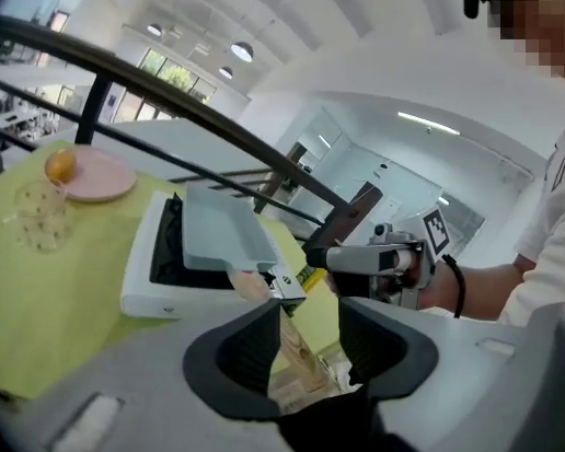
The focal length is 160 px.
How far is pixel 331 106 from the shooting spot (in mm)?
2975

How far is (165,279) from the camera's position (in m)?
0.217

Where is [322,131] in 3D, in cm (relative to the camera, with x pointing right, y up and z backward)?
(90.3, 224.9, -348.9)

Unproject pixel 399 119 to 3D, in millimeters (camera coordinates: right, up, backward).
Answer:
(2068, 1949, -2198)

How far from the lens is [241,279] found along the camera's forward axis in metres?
0.229

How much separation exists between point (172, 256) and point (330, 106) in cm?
399.7

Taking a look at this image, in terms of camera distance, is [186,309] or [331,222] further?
[331,222]

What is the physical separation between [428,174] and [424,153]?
444mm

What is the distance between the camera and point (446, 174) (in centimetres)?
202.4

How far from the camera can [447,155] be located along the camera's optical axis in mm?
1821

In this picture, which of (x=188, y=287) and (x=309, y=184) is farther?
(x=309, y=184)

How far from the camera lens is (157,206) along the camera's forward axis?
310 mm

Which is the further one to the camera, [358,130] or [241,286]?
[358,130]

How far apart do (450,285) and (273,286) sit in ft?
1.056

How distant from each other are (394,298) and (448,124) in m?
1.768

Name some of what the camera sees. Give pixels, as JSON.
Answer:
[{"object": "handle", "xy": [292, 343]}]

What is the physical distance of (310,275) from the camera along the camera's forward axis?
44.7 cm

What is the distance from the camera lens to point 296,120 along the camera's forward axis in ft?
9.440
